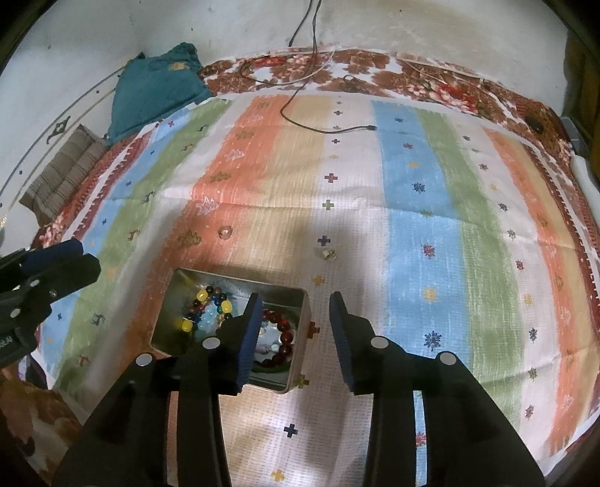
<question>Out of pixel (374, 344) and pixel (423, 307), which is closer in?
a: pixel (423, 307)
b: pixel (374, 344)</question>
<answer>b</answer>
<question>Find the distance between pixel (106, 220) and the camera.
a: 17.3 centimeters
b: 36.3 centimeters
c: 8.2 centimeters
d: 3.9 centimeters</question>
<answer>b</answer>
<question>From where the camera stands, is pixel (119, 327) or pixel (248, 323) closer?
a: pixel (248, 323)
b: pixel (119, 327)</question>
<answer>a</answer>
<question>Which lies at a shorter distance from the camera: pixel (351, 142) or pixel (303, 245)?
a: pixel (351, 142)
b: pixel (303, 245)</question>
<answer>b</answer>
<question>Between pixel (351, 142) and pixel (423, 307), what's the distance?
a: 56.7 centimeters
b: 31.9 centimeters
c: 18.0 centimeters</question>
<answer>b</answer>
